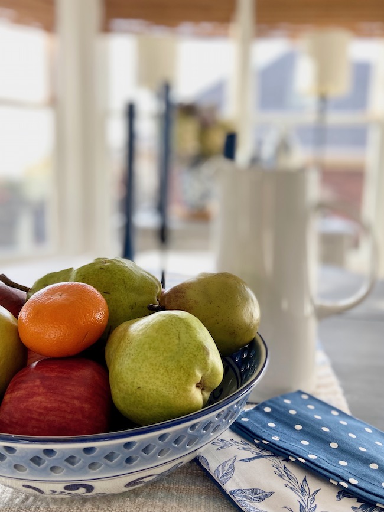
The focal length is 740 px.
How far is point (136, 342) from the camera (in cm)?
51.0
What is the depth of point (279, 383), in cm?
67.1
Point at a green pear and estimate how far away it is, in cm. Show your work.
Location: (112, 287)
Edges: (41, 277), (158, 296)
Size in pixels = √((158 − 41)² + (296 − 277)²) = 119 px
Real size ≈ 9.2 cm
Depth = focal length × real size ÷ size in pixels = 740 × 9.2 ÷ 119 = 57.2 cm
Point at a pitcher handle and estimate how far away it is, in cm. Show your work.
Location: (371, 274)
Edges: (344, 310), (355, 214)
Size in pixels = √((355 − 344)² + (310 − 214)²) = 97 px
Real size ≈ 8.9 cm
Depth = focal length × real size ÷ size in pixels = 740 × 8.9 ÷ 97 = 67.9 cm
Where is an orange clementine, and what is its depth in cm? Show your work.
Location: (62, 319)
Edges: (19, 333), (106, 304)
Size in pixels = √((106 − 19)² + (333 − 304)²) = 92 px
Real size ≈ 6.5 cm
Depth = focal length × real size ÷ size in pixels = 740 × 6.5 ÷ 92 = 52.3 cm
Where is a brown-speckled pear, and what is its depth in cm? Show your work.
Location: (162, 367)
Edges: (112, 393), (212, 339)
Size in pixels = √((212 − 112)² + (393 − 339)²) = 114 px
Real size ≈ 7.7 cm
Depth = focal length × real size ÷ size in pixels = 740 × 7.7 ÷ 114 = 50.0 cm
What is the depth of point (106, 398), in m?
0.520
